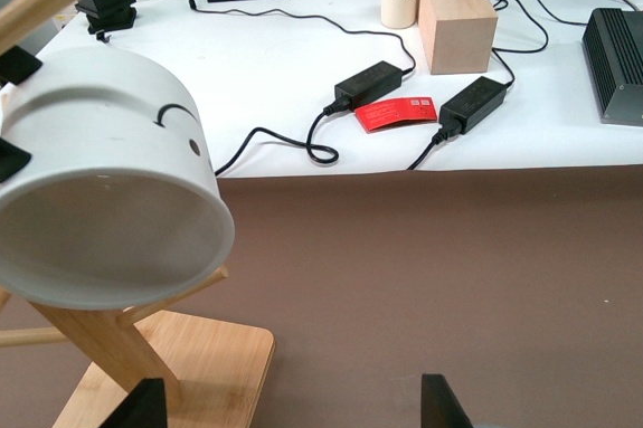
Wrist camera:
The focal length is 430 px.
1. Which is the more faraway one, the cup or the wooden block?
the wooden block
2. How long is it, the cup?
about 11.9 cm
